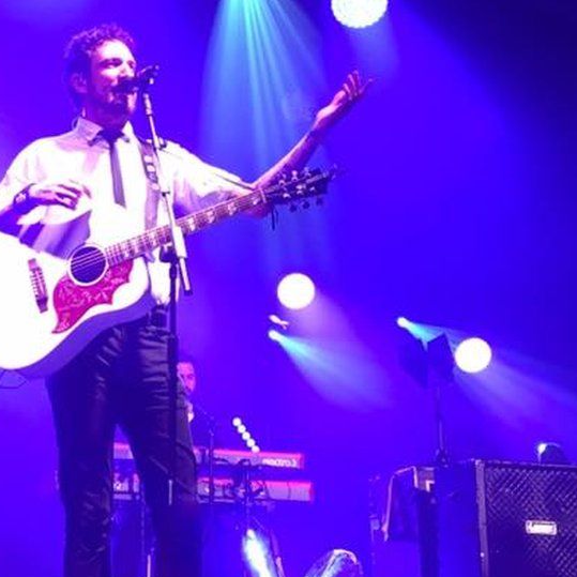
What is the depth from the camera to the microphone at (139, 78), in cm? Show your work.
Opposite edges: (118, 89), (160, 67)
Actual size parallel to the image plane ≈ 19.3 cm
Size in the image = √((160 − 118)² + (89 − 67)²) = 47 px
Focal length ≈ 910 px
Depth = focal length × actual size ÷ size in the image = 910 × 19.3 ÷ 47 = 373.7 cm
